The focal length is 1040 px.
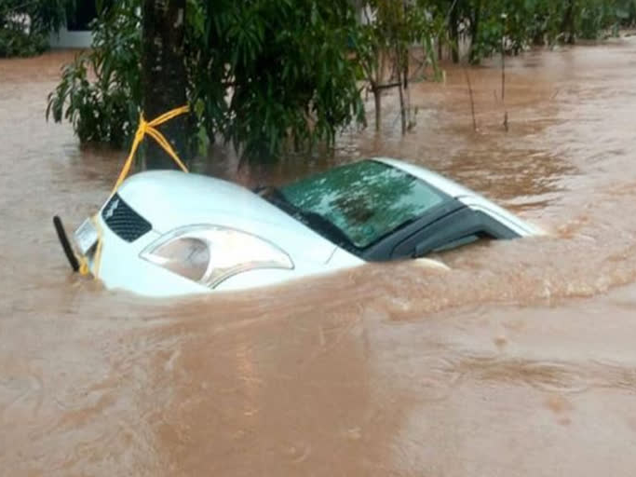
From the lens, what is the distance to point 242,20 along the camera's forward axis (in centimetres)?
839

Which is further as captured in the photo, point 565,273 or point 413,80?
point 413,80

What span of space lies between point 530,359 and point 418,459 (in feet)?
3.69

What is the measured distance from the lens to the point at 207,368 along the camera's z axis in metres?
4.47

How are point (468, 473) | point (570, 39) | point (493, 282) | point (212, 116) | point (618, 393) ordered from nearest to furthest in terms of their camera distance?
1. point (468, 473)
2. point (618, 393)
3. point (493, 282)
4. point (212, 116)
5. point (570, 39)

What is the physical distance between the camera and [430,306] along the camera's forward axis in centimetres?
513

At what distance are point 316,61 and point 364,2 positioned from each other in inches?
88.0

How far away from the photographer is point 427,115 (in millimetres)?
13135

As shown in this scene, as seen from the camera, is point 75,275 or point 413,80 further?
point 413,80

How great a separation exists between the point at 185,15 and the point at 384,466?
495 cm

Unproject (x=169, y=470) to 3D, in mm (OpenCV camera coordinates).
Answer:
(-512, 801, 3585)

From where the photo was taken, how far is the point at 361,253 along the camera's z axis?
16.5ft

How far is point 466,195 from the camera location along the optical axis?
18.1 ft

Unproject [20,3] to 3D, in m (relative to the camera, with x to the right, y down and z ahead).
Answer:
(-7.32, -5.80, 25.51)

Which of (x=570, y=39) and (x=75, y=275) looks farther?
(x=570, y=39)

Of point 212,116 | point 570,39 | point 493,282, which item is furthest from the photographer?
point 570,39

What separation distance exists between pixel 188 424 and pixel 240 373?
0.52 meters

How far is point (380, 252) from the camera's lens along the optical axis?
199 inches

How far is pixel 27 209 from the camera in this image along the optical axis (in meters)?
8.00

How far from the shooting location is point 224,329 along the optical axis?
15.7 ft

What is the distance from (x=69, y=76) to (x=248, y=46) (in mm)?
3120

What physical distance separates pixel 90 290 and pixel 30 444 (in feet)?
5.01

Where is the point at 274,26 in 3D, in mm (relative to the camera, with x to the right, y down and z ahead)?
(-372, -1802, 8818)
